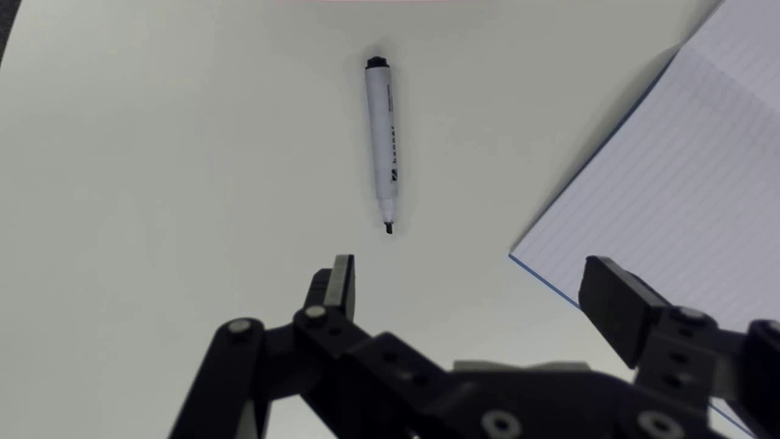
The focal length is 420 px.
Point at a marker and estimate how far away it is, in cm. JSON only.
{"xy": [378, 69], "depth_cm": 27.6}
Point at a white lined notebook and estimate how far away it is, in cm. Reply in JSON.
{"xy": [667, 206], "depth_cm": 28.2}
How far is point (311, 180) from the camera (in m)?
0.311
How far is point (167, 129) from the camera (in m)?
0.318
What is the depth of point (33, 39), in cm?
32.0
